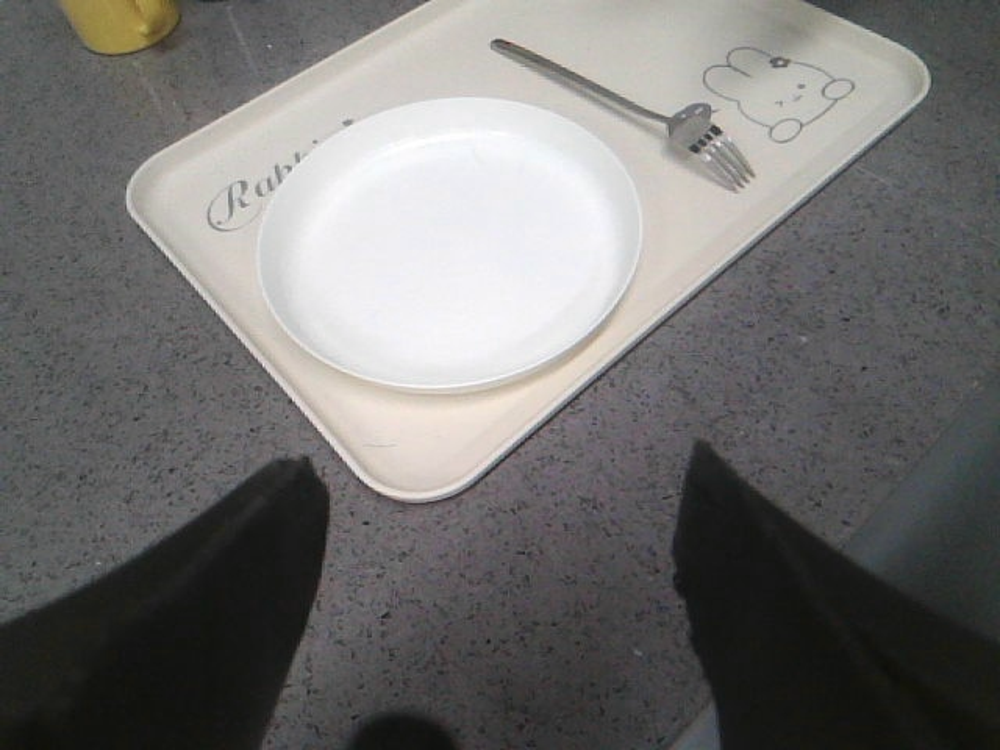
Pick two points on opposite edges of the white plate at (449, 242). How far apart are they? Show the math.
Actual size ≈ 18.1 cm
Edge pixels: (258, 245), (639, 245)
Size in pixels = 639 - 258 = 381 px
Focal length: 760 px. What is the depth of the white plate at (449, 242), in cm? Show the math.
Depth = focal length × actual size / size in pixels = 760 × 18.1 / 381 = 36.1 cm
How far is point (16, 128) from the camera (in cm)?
46.4
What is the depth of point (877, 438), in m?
0.312
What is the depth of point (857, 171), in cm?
39.5
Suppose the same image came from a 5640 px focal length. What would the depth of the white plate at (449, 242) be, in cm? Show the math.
Depth = focal length × actual size / size in pixels = 5640 × 18.1 / 381 = 267.9 cm
